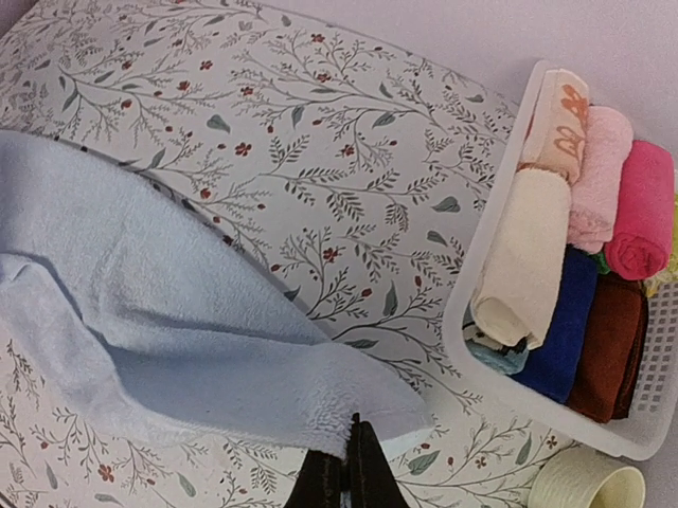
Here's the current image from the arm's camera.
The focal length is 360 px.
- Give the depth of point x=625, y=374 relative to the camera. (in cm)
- About 25.7 centimeters.
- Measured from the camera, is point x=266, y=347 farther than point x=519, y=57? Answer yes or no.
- No.
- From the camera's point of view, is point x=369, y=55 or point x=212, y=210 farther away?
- Point x=369, y=55.
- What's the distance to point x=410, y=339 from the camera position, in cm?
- About 31.4 centimeters.
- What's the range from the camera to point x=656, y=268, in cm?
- About 24.3 centimeters.
